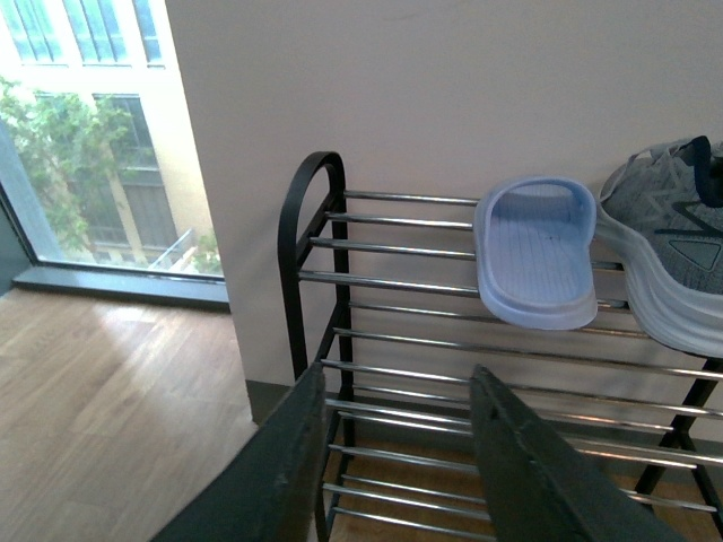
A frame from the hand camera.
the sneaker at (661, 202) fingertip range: 312 mm
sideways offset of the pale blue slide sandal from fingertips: 154 mm to the right
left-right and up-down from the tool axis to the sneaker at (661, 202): 206 mm to the right, 45 mm down
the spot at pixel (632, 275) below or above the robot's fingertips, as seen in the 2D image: above
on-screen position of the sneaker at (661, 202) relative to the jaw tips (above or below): above
